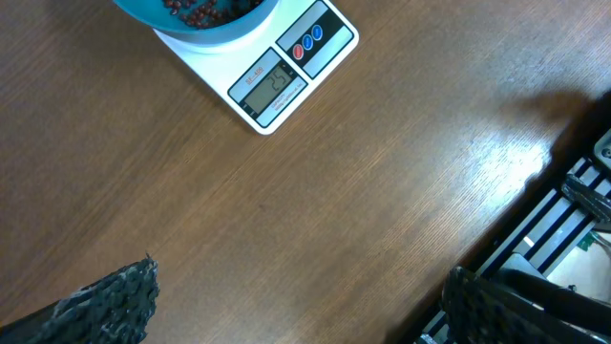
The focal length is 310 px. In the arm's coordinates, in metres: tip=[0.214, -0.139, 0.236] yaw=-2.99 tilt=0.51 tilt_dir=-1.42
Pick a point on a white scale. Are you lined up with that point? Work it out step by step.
White scale: at (263, 75)
Spot straight below the gripper: (305, 215)
Offset right in the image ≈ -0.044 m
Offset up in the image ≈ 0.146 m
Image right, in the arm's axes = (cos(yaw), sin(yaw)) = (cos(-2.99), sin(-2.99)) = (-0.989, -0.151)
Image up, in the arm's axes = (-sin(yaw), cos(yaw)) = (0.151, -0.989)
Move = offset right × image right + offset up × image up = -0.044 × (-0.989, -0.151) + 0.146 × (0.151, -0.989) = (0.066, -0.138) m
New position = tip + move = (0.214, -0.139) + (0.066, -0.138) = (0.280, -0.277) m
Distance to move = √(0.066² + (-0.138)²) = 0.153 m
Lined up (within 0.02 m)? 0.153 ≥ 0.02, so no
